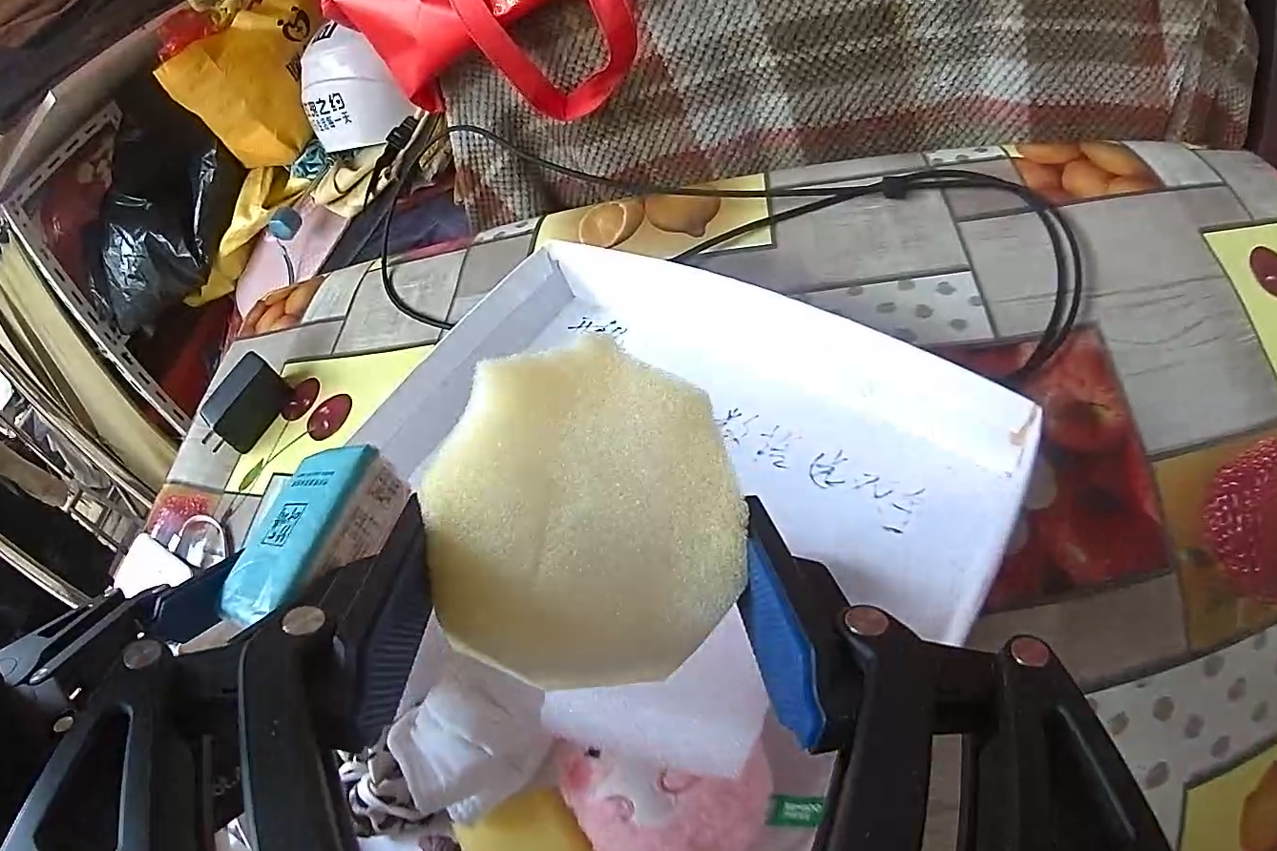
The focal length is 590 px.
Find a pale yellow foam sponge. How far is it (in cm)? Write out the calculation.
Position in the image: (582, 507)
Edge pixels: (427, 534), (740, 492)
Span in the image = sqrt((740 - 427)^2 + (534 - 492)^2) = 316 px
True span ≈ 6.0 cm
Distance = focal length * true span / span in the image = 590 * 6.0 / 316 = 11.2 cm
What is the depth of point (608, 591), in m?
0.10
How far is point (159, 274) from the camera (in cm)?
71.1
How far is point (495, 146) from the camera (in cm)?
50.8
